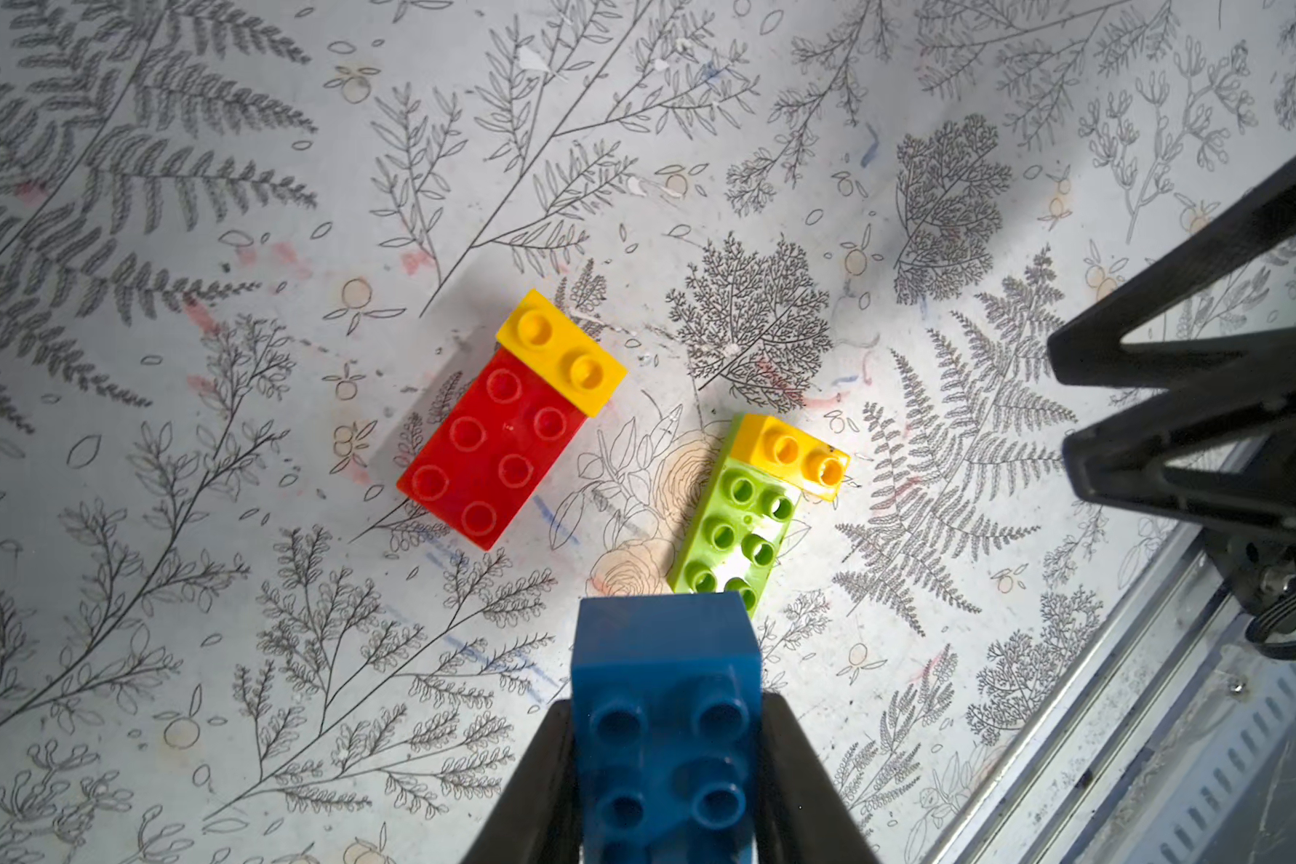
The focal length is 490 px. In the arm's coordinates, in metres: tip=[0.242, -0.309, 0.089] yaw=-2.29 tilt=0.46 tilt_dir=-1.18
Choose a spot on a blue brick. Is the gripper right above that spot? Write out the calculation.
Blue brick: pixel (664, 662)
Spot straight below the gripper: (662, 717)
Offset right in the image ≈ -0.002 m
Offset up in the image ≈ 0.018 m
Image right, in the arm's axes = (cos(yaw), sin(yaw)) = (cos(-2.29), sin(-2.29)) = (-0.659, -0.752)
Image up, in the arm's axes = (-sin(yaw), cos(yaw)) = (0.752, -0.659)
Move = offset right × image right + offset up × image up = -0.002 × (-0.659, -0.752) + 0.018 × (0.752, -0.659) = (0.015, -0.010) m
Goal = tip + move = (0.242, -0.309) + (0.015, -0.010) = (0.257, -0.319) m
Length of the move = √(0.015² + (-0.010)²) = 0.018 m
Lined up (within 0.02 m)? 0.018 < 0.02, so yes
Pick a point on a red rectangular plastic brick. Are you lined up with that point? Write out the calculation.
Red rectangular plastic brick: pixel (509, 428)
Spot straight below the gripper: (662, 717)
Offset right in the image ≈ -0.031 m
Offset up in the image ≈ 0.051 m
Image right, in the arm's axes = (cos(yaw), sin(yaw)) = (cos(-2.29), sin(-2.29)) = (-0.659, -0.752)
Image up, in the arm's axes = (-sin(yaw), cos(yaw)) = (0.752, -0.659)
Move = offset right × image right + offset up × image up = -0.031 × (-0.659, -0.752) + 0.051 × (0.752, -0.659) = (0.059, -0.010) m
Goal = tip + move = (0.242, -0.309) + (0.059, -0.010) = (0.301, -0.319) m
Length of the move = √(0.059² + (-0.010)²) = 0.060 m
Lined up (within 0.02 m)? 0.060 ≥ 0.02, so no
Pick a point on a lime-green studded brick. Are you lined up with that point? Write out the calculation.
Lime-green studded brick: pixel (747, 507)
Spot straight below the gripper: (662, 717)
Offset right in the image ≈ 0.047 m
Offset up in the image ≈ 0.024 m
Image right, in the arm's axes = (cos(yaw), sin(yaw)) = (cos(-2.29), sin(-2.29)) = (-0.659, -0.752)
Image up, in the arm's axes = (-sin(yaw), cos(yaw)) = (0.752, -0.659)
Move = offset right × image right + offset up × image up = 0.047 × (-0.659, -0.752) + 0.024 × (0.752, -0.659) = (-0.013, -0.051) m
Goal = tip + move = (0.242, -0.309) + (-0.013, -0.051) = (0.229, -0.360) m
Length of the move = √((-0.013)² + (-0.051)²) = 0.053 m
Lined up (within 0.02 m)? 0.053 ≥ 0.02, so no
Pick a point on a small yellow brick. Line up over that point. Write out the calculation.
Small yellow brick: pixel (538, 334)
Spot straight below the gripper: (662, 717)
Offset right in the image ≈ -0.022 m
Offset up in the image ≈ 0.074 m
Image right, in the arm's axes = (cos(yaw), sin(yaw)) = (cos(-2.29), sin(-2.29)) = (-0.659, -0.752)
Image up, in the arm's axes = (-sin(yaw), cos(yaw)) = (0.752, -0.659)
Move = offset right × image right + offset up × image up = -0.022 × (-0.659, -0.752) + 0.074 × (0.752, -0.659) = (0.070, -0.032) m
Goal = tip + move = (0.242, -0.309) + (0.070, -0.032) = (0.312, -0.341) m
Length of the move = √(0.070² + (-0.032)²) = 0.077 m
Lined up to begin with (within 0.02 m)? 0.077 ≥ 0.02, so no
